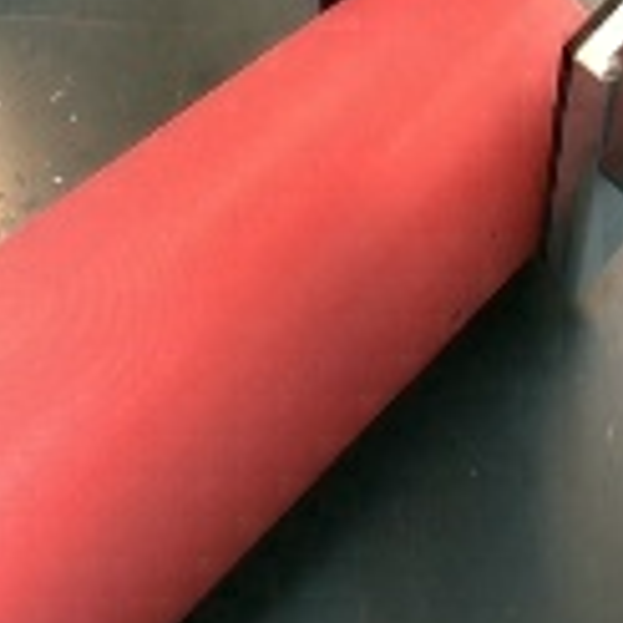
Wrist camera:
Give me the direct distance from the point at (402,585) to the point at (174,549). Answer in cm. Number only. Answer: 3.8
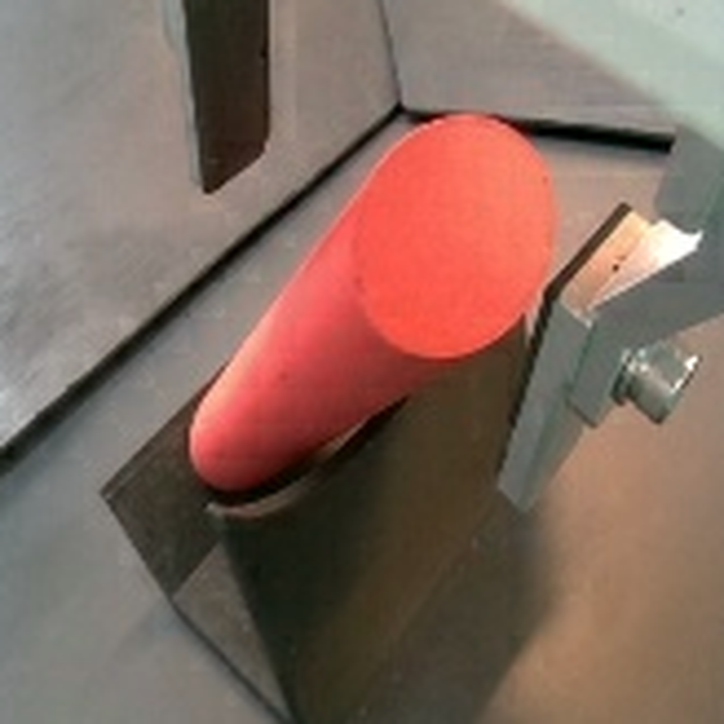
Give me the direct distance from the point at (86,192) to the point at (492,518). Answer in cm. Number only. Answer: 28.2
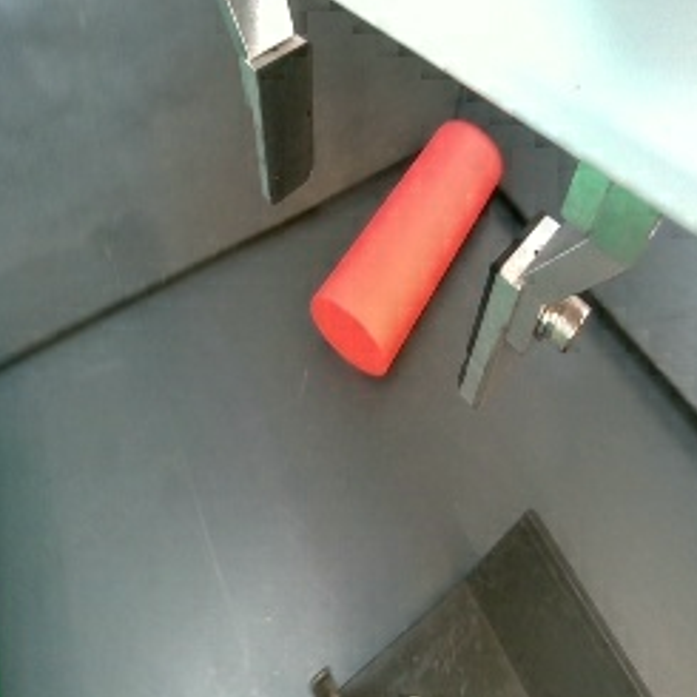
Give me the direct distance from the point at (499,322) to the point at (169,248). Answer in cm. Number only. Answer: 23.2
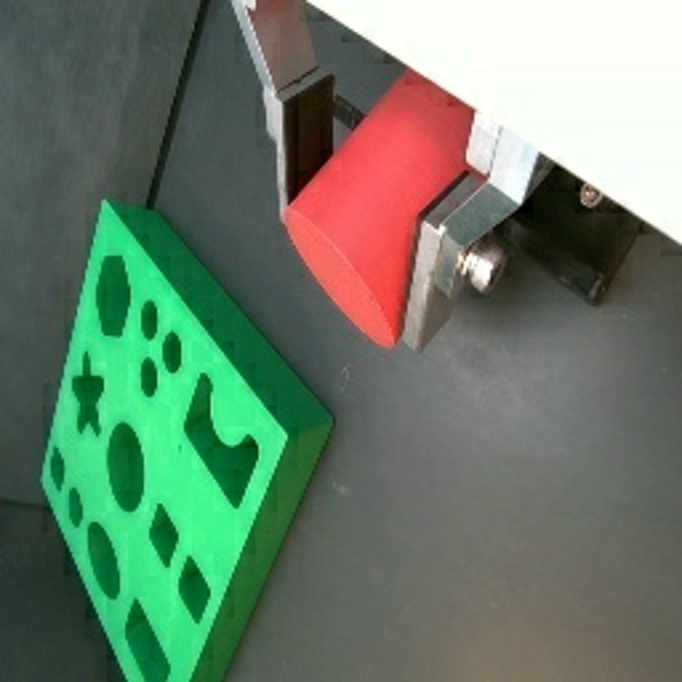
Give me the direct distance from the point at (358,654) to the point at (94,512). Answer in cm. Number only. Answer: 23.7
